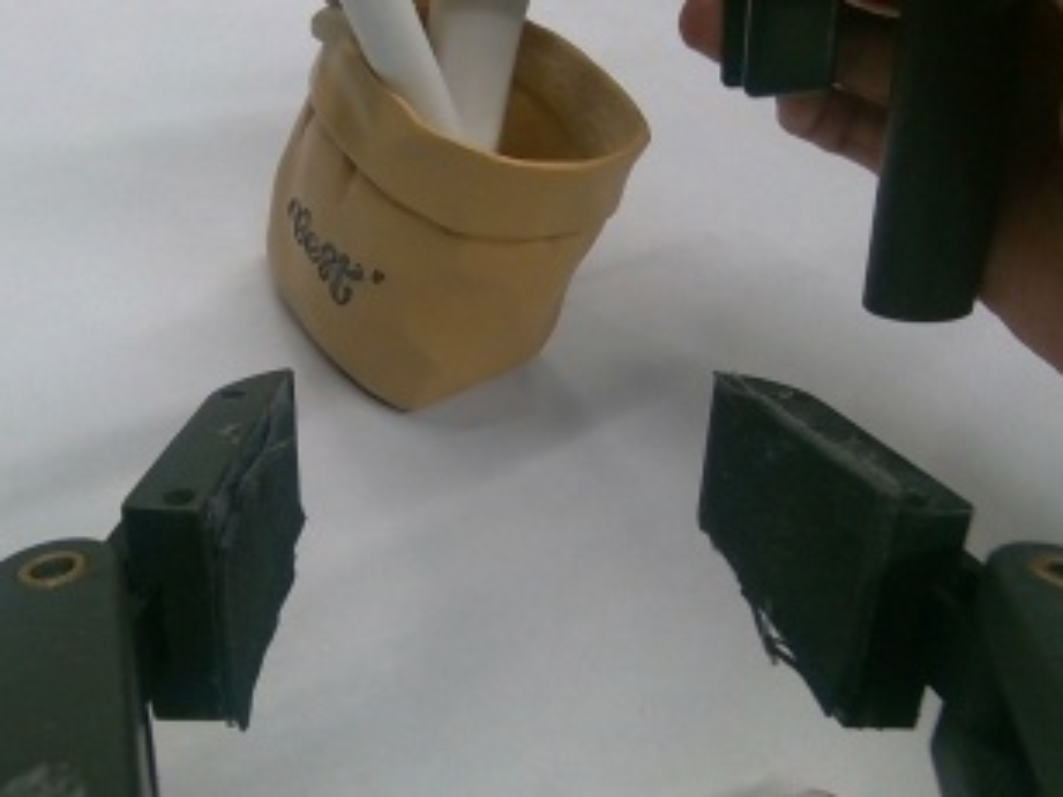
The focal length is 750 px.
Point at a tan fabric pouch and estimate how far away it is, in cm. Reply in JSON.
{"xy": [434, 233], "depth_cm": 15.7}
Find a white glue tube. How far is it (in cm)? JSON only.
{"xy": [472, 74], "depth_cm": 17.1}
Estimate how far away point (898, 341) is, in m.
0.290
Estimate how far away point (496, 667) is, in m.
0.160
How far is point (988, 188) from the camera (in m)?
0.178
